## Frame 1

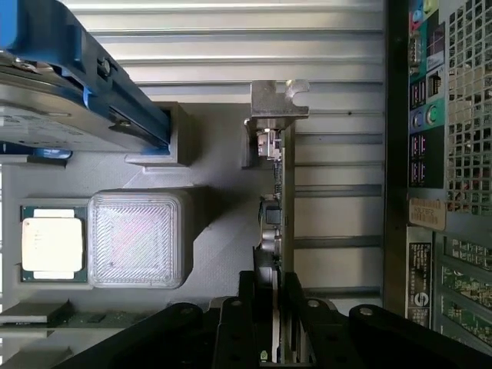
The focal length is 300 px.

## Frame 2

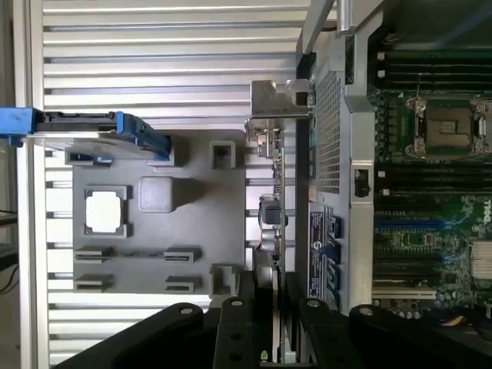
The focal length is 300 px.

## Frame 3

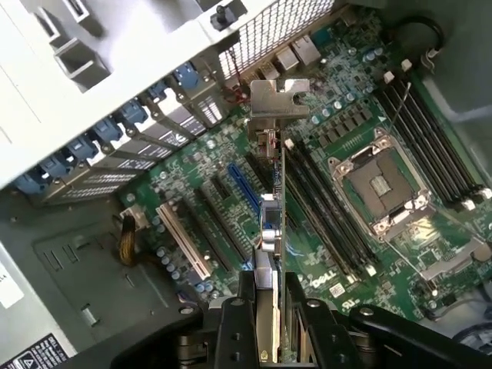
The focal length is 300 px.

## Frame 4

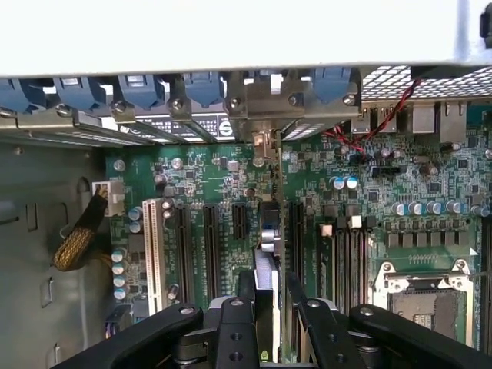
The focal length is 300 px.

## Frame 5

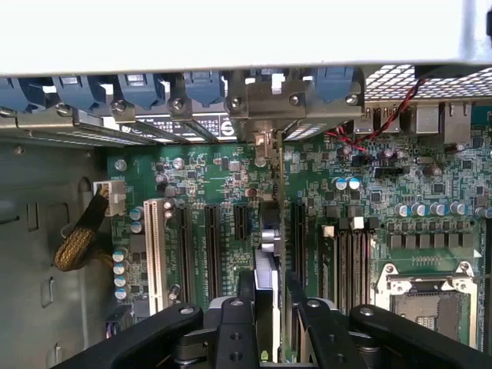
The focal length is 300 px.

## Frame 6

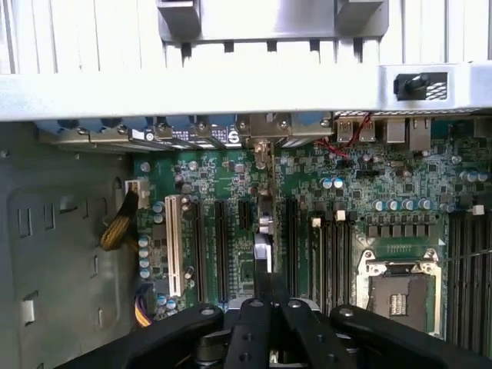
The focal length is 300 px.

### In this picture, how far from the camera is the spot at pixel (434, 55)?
0.274 m

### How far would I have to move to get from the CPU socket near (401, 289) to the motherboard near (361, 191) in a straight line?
0.094 m

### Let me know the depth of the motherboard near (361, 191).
0.262 m

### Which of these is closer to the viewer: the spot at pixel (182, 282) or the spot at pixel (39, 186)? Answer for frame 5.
the spot at pixel (39, 186)

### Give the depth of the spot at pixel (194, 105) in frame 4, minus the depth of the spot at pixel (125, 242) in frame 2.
-0.270 m

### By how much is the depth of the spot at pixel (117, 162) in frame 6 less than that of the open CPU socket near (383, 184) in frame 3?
0.054 m

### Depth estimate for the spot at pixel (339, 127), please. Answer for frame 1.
0.230 m

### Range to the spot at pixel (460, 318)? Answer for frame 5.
0.223 m

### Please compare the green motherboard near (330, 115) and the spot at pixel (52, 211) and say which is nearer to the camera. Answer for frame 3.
the spot at pixel (52, 211)

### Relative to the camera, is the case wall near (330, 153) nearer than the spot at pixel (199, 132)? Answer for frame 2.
yes

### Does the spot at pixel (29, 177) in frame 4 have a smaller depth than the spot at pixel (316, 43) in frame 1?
yes

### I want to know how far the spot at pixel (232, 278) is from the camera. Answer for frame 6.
0.268 m

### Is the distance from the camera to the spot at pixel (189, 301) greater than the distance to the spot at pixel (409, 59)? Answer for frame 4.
yes

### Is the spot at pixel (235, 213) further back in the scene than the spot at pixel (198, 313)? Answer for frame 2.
yes

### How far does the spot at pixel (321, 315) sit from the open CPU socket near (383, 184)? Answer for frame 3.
0.240 m

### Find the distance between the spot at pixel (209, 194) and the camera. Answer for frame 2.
0.379 m

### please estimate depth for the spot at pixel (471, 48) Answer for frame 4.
0.066 m

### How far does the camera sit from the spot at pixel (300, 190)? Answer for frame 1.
0.231 m

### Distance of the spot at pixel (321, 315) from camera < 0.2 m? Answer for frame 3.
yes

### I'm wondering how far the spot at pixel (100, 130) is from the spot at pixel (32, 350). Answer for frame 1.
0.187 m

